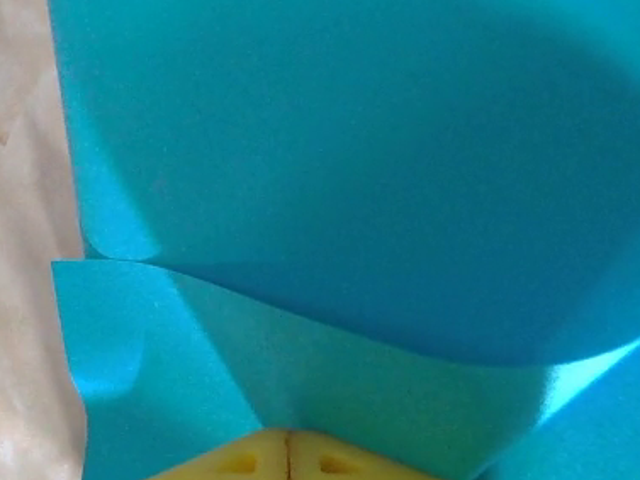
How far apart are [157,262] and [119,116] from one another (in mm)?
23

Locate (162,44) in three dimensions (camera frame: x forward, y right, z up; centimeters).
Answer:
(9.1, -2.2, 2.7)

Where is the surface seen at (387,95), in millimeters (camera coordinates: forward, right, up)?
(70, 7, 15)

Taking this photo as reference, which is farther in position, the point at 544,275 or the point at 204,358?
the point at 204,358

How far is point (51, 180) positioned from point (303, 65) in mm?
66

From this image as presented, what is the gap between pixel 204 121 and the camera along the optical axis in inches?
3.51

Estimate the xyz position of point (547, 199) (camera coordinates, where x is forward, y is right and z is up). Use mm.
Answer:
(62, 21, 4)

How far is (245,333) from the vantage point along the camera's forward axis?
3.66 inches

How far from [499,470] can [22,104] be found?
102mm

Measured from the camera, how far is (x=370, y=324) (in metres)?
0.079

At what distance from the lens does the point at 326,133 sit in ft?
0.251

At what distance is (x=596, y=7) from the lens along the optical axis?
55 millimetres

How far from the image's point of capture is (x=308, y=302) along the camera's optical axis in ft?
0.280

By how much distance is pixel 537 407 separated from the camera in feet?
0.222

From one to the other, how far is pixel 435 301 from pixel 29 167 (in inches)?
3.49

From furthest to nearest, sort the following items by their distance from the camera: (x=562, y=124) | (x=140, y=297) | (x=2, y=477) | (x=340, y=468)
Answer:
(x=2, y=477), (x=140, y=297), (x=340, y=468), (x=562, y=124)

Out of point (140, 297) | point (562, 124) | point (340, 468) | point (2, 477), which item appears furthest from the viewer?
point (2, 477)

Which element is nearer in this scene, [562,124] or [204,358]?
[562,124]

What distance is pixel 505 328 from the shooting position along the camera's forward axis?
0.068m

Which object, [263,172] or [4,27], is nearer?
[263,172]

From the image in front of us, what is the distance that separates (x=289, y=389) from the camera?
9.0cm

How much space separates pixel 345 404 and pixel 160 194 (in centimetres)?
4.1
